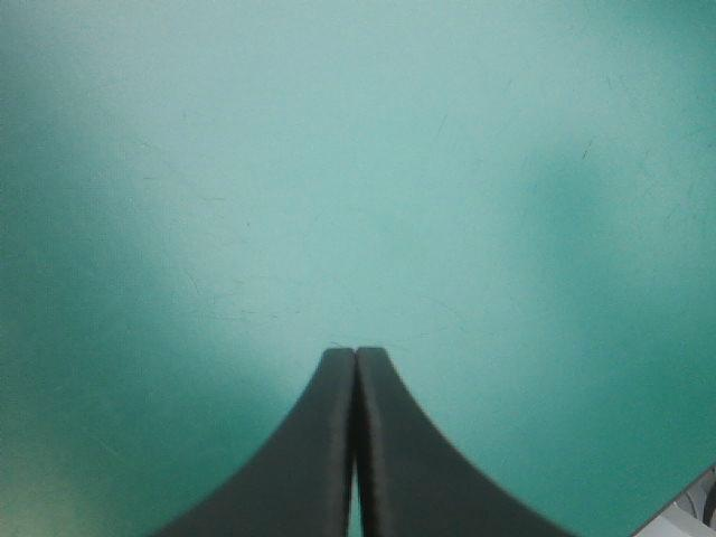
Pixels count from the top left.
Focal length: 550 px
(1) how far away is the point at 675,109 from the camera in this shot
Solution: 43.6 cm, roughly.
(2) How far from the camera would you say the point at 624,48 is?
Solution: Roughly 44.3 cm from the viewpoint.
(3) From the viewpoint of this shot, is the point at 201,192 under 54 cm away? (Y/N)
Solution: Y
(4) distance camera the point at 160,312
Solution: Maybe 33.8 cm.
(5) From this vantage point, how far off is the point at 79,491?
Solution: About 30.8 cm.
